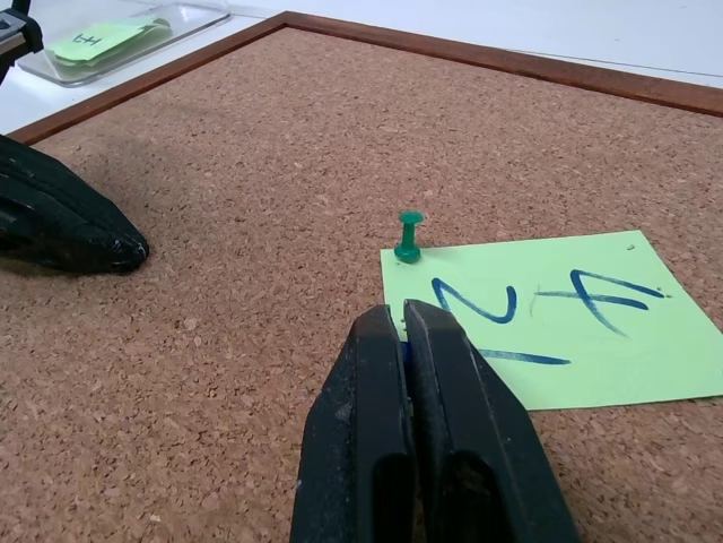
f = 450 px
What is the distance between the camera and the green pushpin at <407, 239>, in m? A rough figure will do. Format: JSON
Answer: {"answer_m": 0.13}
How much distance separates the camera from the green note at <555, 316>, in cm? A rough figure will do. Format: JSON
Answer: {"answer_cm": 11}
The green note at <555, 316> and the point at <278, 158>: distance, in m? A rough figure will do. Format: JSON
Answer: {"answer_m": 0.12}
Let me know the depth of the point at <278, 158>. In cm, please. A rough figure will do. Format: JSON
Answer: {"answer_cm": 18}
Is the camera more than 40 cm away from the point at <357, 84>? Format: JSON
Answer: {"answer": false}
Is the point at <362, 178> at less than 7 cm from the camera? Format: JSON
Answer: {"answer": false}
